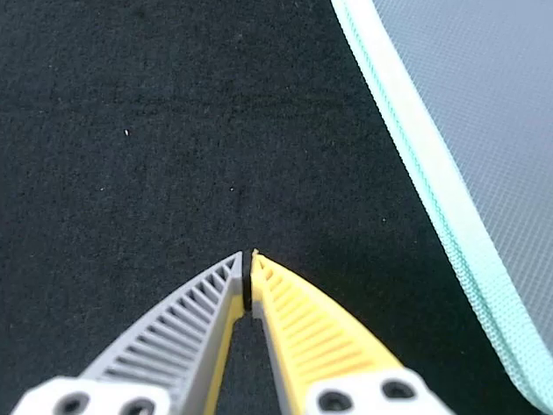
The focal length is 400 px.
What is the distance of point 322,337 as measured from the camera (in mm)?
92

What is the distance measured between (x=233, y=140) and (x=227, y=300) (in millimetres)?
84

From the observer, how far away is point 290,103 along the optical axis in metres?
0.174

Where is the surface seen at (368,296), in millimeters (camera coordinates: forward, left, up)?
(148, -34, -33)

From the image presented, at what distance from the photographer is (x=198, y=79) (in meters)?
0.183

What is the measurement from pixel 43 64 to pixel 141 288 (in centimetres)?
12.7

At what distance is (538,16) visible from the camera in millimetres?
173

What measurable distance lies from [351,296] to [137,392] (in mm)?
94

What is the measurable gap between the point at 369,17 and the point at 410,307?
11.7 centimetres

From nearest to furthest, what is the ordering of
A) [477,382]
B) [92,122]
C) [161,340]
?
[161,340] → [477,382] → [92,122]

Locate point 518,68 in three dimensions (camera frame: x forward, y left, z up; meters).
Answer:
(0.167, -0.100, 0.057)

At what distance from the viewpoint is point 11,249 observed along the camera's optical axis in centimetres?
16.9

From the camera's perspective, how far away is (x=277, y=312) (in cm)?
10.2

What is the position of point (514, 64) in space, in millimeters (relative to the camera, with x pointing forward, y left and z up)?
(168, -99, 60)

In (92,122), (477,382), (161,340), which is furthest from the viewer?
(92,122)

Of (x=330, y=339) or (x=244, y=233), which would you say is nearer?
(x=330, y=339)

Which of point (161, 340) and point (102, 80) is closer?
point (161, 340)

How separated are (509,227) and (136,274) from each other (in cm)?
14.4

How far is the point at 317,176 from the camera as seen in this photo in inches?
6.42

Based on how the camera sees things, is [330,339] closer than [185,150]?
Yes

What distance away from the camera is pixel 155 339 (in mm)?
88

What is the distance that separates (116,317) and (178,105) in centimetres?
9.4

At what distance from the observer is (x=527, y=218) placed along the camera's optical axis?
0.150m
